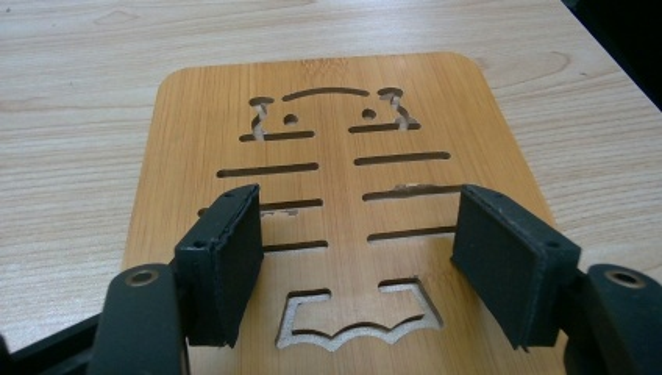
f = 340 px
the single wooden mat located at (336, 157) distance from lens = 129 millimeters
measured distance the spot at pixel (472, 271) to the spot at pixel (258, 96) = 106 millimeters
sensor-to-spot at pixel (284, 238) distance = 111 millimeters
